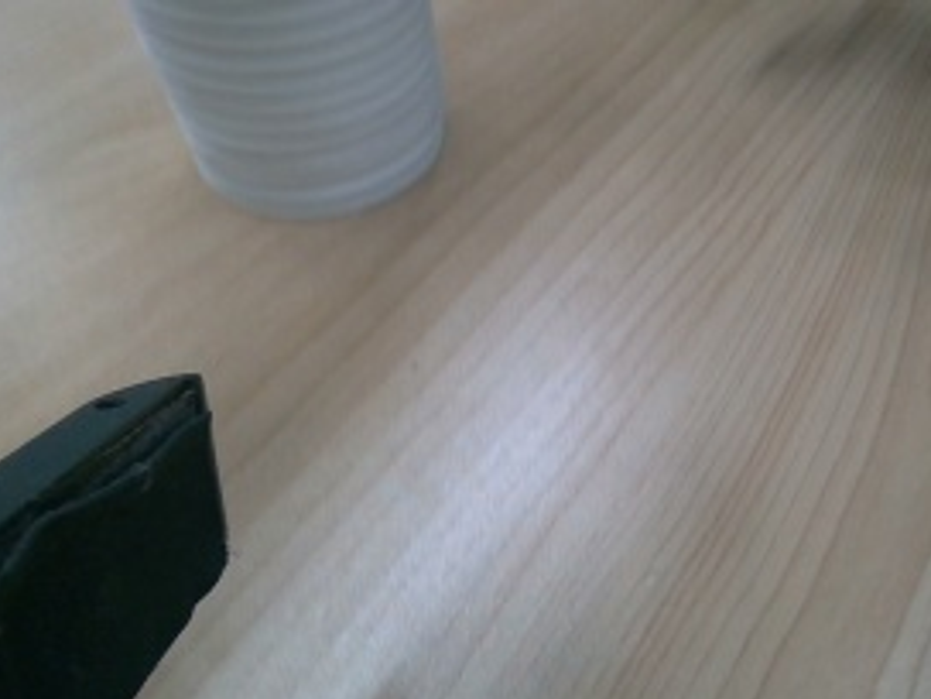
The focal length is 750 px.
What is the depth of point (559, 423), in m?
0.165
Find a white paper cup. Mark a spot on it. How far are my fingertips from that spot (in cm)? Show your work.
Where the fingertips would meet: pixel (607, 424), depth ≈ 11.2 cm
White paper cup: pixel (302, 77), depth ≈ 16.8 cm
Forward = object depth - fingertip depth = 16.8 - 11.2 = 5.6 cm
Right of the fingertips ≈ -6.4 cm
Down from the fingertips ≈ -7.8 cm
Total distance = sqrt(forward^2 + right^2 + down^2) = sqrt(5.6^2 + (-6.4)^2 + (-7.8)^2) = 11.5 cm
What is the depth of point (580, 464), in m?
0.160
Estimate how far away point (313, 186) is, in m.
0.192
